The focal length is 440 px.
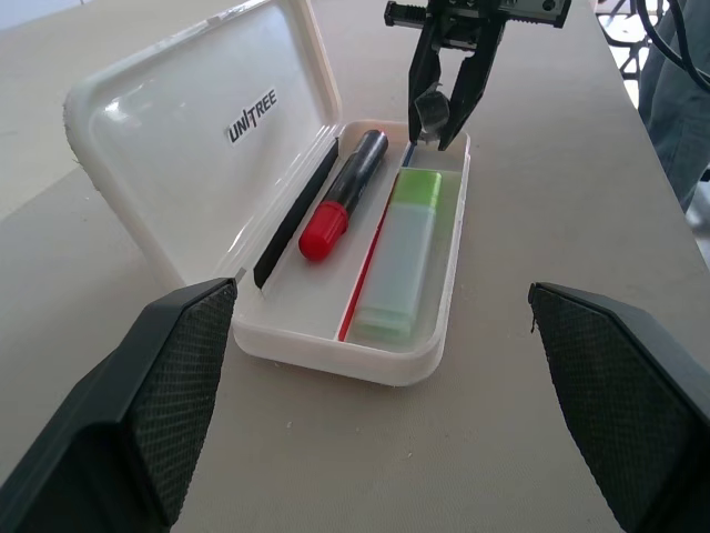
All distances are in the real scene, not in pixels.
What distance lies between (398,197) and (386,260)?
4.7cm

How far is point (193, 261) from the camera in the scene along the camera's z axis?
0.166m

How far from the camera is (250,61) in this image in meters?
0.211

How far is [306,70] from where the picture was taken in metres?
0.266

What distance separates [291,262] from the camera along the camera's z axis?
21.4 cm

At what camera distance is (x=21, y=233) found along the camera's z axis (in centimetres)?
25.1

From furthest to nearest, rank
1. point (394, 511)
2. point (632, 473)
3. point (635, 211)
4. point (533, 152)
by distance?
point (533, 152) → point (635, 211) → point (394, 511) → point (632, 473)

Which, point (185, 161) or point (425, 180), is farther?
point (425, 180)

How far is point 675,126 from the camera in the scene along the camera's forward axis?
3.086 ft

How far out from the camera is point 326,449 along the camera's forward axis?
142 millimetres

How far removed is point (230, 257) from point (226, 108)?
67 millimetres

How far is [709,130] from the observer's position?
90.4 cm

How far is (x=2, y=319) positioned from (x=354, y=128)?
22.5 cm

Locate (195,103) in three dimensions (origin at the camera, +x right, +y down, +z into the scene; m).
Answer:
(-0.064, -0.066, 0.175)

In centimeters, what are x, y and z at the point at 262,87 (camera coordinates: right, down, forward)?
(-4.7, -9.2, 22.1)

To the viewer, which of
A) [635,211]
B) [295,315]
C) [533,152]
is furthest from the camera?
[533,152]

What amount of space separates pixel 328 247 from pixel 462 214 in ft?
0.230

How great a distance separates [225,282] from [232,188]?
0.349 ft

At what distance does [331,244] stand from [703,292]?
0.542ft

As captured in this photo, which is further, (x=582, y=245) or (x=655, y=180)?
(x=655, y=180)

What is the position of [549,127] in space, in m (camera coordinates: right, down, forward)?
(0.139, -0.101, 0.310)

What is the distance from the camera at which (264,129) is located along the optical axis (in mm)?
223

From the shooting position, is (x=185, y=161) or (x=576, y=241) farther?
(x=576, y=241)
